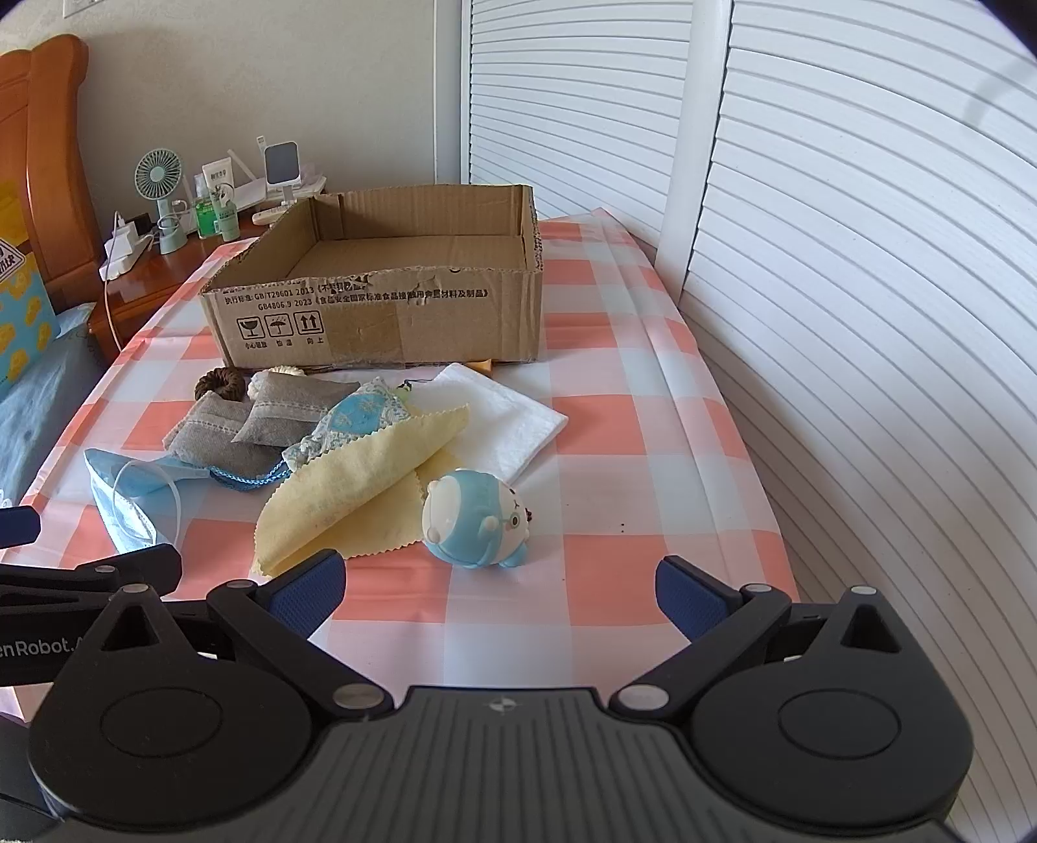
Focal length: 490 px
bigger irl out of the yellow cloth at [358, 498] and the blue-and-white plush toy at [473, 519]: the yellow cloth
Toward the blue-and-white plush toy at [473, 519], the cardboard box at [433, 273] must move in the image in this vertical direction: down.
Given the location of the cardboard box at [433, 273], the move that brings the white cloth at [509, 425] there in camera terms is 49 millimetres to the left, 99 millimetres up and 2 millimetres forward.
